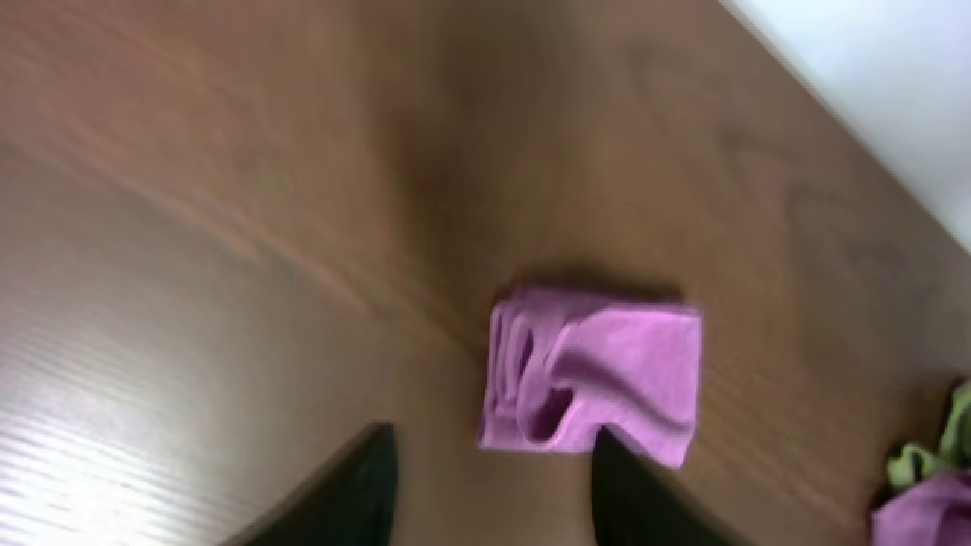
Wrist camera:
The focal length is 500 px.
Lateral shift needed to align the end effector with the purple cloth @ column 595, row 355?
Roughly 7 centimeters to the right.
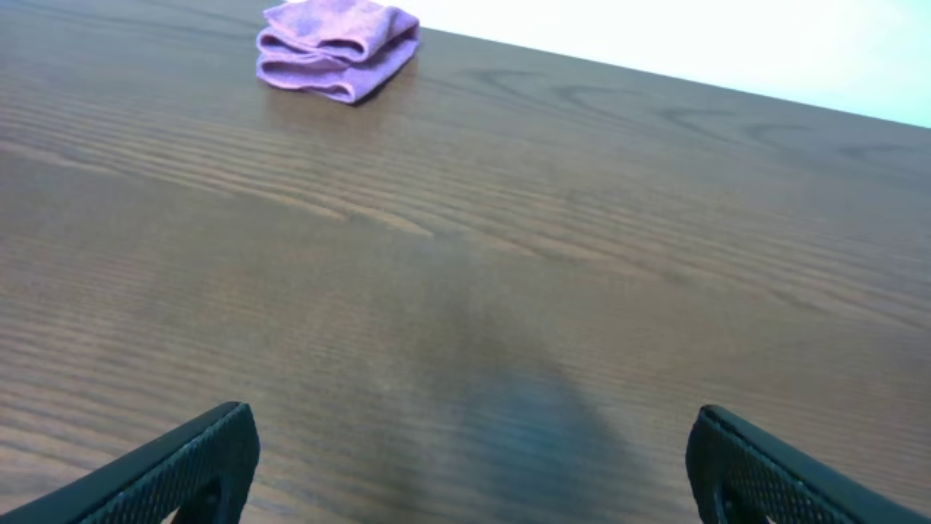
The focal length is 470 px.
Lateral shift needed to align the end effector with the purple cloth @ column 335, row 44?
Roughly 12 centimeters to the left.
